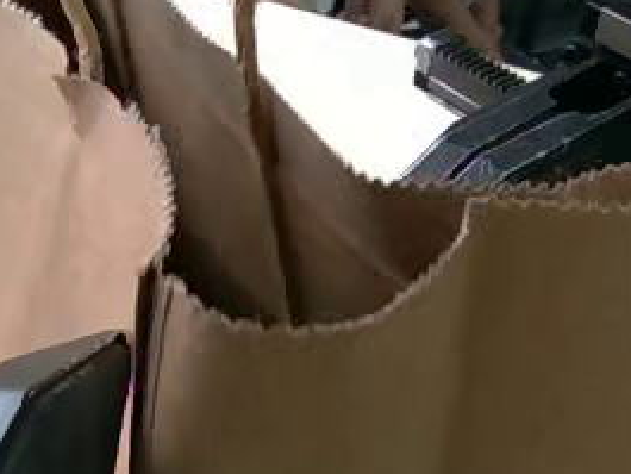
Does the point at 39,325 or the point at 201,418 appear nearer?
the point at 201,418

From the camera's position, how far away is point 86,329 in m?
0.11

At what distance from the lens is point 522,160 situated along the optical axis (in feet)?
0.52

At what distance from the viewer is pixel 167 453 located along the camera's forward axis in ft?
0.30

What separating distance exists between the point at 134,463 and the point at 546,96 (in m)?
0.11

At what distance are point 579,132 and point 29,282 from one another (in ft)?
0.31

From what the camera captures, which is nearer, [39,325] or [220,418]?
[220,418]

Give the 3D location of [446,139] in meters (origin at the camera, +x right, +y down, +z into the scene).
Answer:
(0.023, -0.017, 0.167)

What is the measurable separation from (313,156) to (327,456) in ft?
0.10

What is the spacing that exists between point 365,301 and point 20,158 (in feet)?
0.20

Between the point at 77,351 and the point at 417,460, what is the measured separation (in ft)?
0.11

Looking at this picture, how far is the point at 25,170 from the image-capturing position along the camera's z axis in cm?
12.9

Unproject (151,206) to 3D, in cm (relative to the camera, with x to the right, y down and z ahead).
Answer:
(-1.7, -0.3, 10.0)

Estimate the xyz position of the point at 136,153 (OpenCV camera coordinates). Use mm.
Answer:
(-19, -9, 102)

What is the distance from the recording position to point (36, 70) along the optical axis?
125 mm

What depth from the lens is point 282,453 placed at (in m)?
0.09

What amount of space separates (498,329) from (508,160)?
0.239 ft

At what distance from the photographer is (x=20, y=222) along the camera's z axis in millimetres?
132

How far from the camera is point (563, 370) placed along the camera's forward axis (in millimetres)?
100

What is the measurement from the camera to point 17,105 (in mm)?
129

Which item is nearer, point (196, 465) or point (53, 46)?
point (196, 465)
